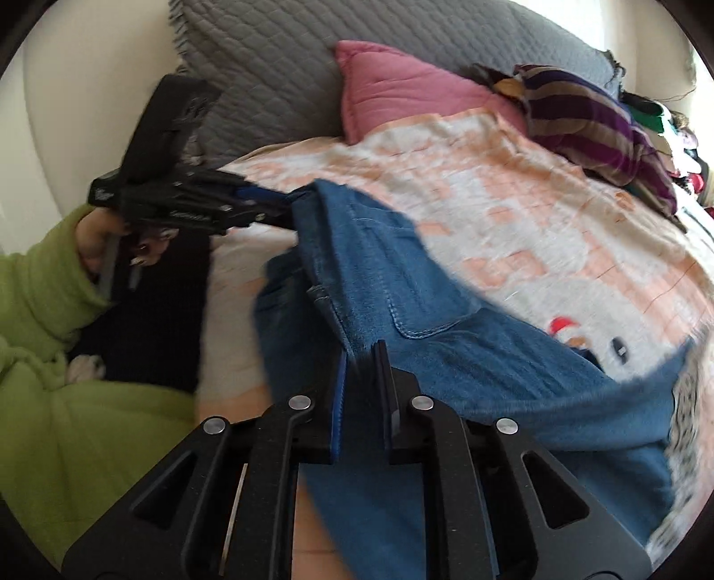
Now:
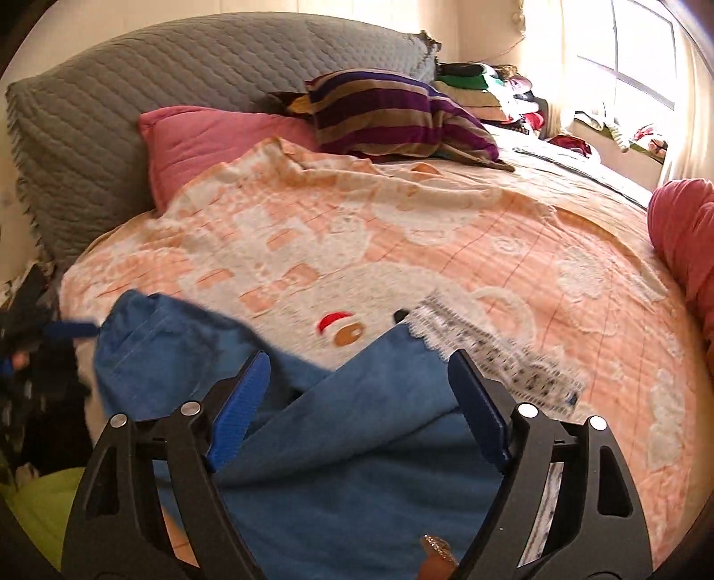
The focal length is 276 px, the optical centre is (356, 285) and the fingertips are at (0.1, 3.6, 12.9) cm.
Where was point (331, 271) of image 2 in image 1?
[556, 271]
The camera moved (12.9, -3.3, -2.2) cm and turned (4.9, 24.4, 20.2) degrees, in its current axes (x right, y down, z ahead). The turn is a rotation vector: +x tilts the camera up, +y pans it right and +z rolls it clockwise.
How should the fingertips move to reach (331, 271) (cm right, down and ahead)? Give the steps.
In image 1: (556, 271)
Lens distortion: too large to triangulate
Depth by eye ≈ 36.4 cm
Right of the camera = (x − centre x) × depth ÷ focal length = (331 − 356) × 36.4 ÷ 276 = -3.3 cm
Down from the camera = (y − centre y) × depth ÷ focal length = (271 − 285) × 36.4 ÷ 276 = -1.8 cm
Offset = (right, down, depth) − fingertips = (-3.3, -1.8, 36.4) − (0.1, 3.6, 12.9) = (-3.4, -5.4, 23.5) cm
Would closing now pinch that exact spot? no
